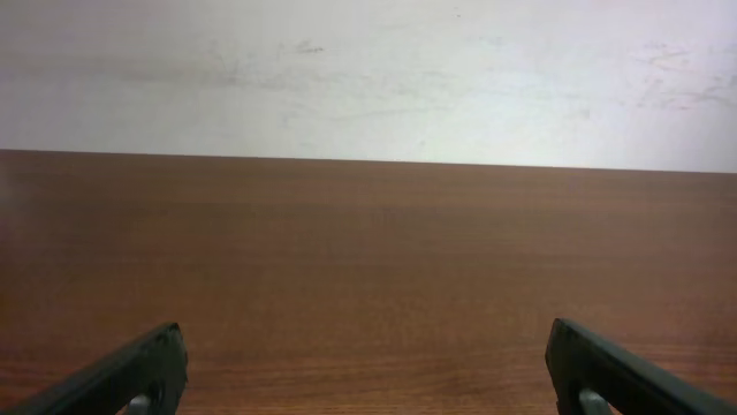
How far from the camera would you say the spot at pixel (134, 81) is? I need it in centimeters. Roughly 54.5 cm.
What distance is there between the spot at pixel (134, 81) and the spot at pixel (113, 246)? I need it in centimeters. Roughly 28.0 cm.
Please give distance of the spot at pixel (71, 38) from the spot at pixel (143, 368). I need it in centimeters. Roughly 62.9 cm.
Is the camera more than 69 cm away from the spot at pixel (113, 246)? No.
